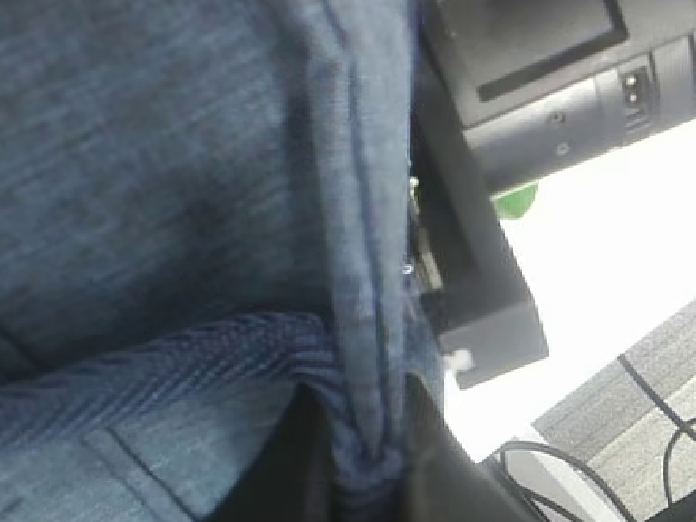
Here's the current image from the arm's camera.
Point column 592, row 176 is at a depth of 38.4 centimetres.
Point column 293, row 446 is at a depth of 9.6 centimetres.
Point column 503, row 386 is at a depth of 38.0 centimetres.
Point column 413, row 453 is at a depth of 9.4 centimetres.
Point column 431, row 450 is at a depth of 9.5 centimetres.
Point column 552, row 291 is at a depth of 38.5 centimetres.
